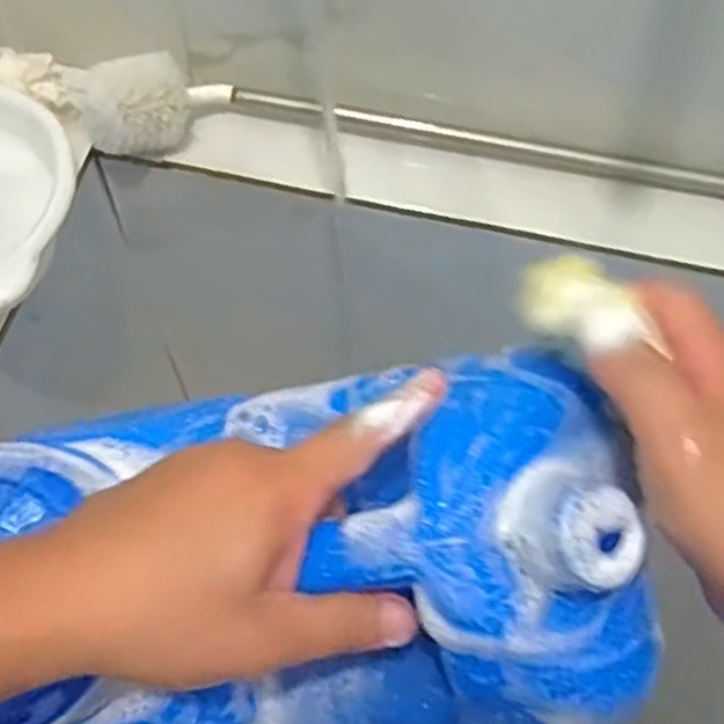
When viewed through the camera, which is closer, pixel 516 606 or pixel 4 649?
pixel 4 649

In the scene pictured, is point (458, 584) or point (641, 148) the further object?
point (641, 148)

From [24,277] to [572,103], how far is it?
16.06 inches

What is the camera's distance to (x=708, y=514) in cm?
30.7

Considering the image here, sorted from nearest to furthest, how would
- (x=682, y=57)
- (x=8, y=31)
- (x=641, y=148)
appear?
(x=682, y=57) < (x=641, y=148) < (x=8, y=31)

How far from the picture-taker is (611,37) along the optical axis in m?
0.61

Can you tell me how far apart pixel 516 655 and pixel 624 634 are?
0.05 metres

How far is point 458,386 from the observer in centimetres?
35.9

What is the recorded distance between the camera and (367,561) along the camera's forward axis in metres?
0.32

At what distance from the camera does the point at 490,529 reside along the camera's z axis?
319mm

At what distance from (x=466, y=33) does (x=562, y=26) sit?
0.07 meters

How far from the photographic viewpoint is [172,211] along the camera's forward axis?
0.78 metres

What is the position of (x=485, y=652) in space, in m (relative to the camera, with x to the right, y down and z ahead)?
(0.044, 0.104, 0.315)

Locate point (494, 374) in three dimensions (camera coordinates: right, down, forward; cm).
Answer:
(5.3, 0.5, 36.0)

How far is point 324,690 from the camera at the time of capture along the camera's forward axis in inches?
15.02

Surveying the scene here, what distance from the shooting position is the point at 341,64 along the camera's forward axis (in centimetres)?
67.5

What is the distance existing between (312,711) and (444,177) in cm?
46.1

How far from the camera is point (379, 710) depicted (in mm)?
377

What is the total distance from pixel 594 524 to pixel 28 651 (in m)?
0.20

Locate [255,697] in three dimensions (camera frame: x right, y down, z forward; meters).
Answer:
(-0.047, 0.147, 0.381)

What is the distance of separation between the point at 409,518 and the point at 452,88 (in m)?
0.43

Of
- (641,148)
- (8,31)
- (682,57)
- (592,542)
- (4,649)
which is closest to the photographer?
(4,649)

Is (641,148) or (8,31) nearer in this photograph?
(641,148)
